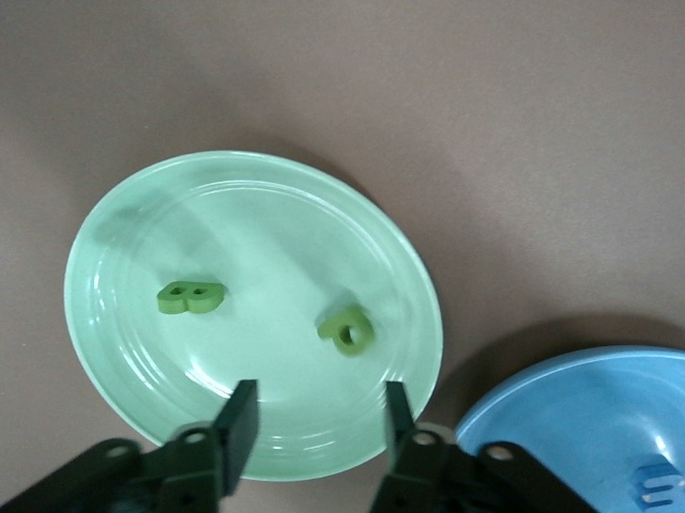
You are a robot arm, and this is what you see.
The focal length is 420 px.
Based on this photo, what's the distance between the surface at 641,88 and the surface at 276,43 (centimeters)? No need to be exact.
16
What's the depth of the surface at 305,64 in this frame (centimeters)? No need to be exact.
19
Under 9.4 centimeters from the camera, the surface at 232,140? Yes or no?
No
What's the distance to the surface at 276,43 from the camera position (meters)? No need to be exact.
0.18
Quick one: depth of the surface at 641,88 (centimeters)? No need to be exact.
18
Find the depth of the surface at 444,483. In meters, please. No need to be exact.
0.10
